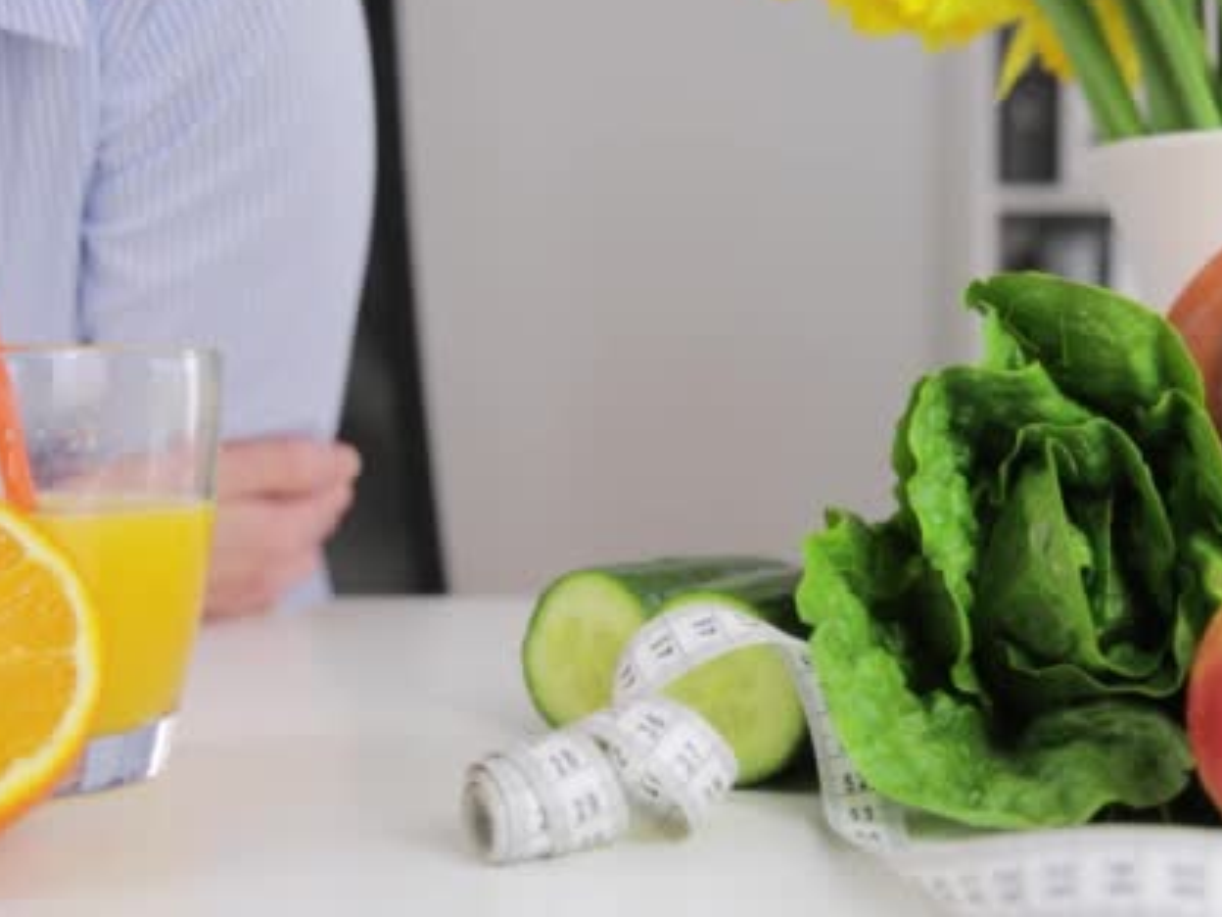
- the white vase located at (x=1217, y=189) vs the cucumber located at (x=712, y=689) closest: The cucumber
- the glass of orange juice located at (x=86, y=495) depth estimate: 68.2 centimeters
